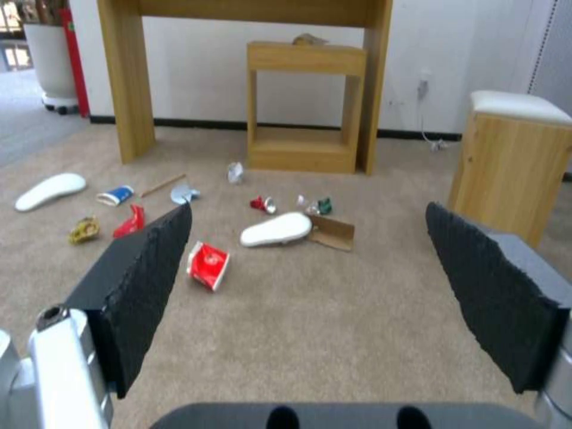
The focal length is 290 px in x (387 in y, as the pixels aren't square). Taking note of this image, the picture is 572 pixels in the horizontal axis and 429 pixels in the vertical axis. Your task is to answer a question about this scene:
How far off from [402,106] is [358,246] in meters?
1.353

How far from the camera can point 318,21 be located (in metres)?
1.628

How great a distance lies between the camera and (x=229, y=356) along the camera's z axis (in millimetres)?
674

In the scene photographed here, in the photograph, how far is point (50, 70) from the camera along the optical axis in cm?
213.4

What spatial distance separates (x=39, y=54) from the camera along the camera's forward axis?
2.102 metres

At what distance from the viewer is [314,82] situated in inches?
79.37

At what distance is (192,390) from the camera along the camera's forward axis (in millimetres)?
606

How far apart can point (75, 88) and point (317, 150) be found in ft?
6.592

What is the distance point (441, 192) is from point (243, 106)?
1353 mm

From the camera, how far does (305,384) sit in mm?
629

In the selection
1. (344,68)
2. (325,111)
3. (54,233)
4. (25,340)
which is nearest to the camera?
(25,340)

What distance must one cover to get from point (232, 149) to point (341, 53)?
2.568 feet

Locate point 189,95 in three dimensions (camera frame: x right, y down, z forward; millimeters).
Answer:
(-689, -634, 2040)

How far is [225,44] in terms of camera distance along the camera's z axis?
6.372 feet

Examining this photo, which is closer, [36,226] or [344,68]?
[36,226]

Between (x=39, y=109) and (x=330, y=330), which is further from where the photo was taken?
(x=39, y=109)

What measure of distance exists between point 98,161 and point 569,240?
7.247 ft

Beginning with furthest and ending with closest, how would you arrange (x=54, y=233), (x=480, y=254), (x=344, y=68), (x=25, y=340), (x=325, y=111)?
(x=325, y=111)
(x=344, y=68)
(x=54, y=233)
(x=25, y=340)
(x=480, y=254)

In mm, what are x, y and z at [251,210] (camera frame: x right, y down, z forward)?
(-148, -11, 1204)

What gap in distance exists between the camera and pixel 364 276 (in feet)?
3.004

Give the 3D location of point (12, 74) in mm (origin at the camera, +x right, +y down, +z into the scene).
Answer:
(-3344, -1275, 3476)

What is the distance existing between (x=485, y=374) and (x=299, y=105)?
5.528ft

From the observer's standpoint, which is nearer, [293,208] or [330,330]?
[330,330]
